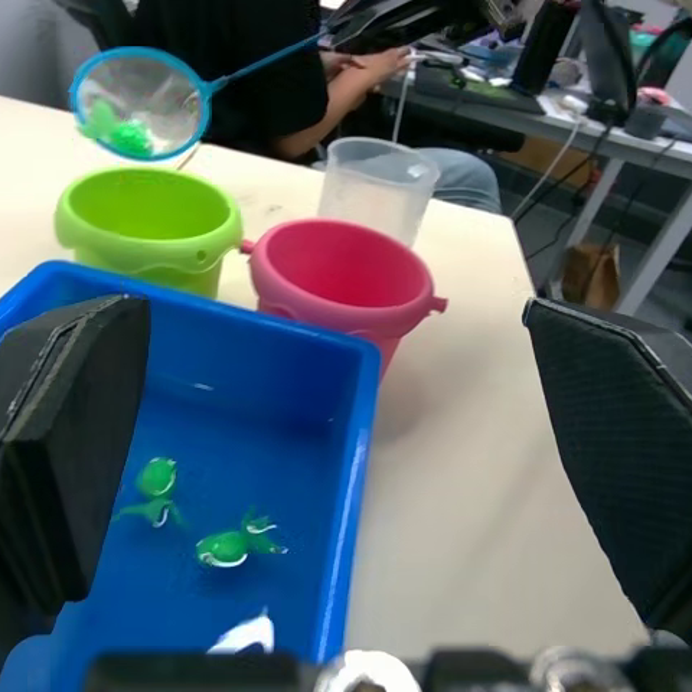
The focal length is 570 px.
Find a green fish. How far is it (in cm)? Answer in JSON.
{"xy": [228, 548], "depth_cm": 22.8}
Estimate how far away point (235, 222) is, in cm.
32.3
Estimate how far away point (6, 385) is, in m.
0.061
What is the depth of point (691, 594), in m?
0.062
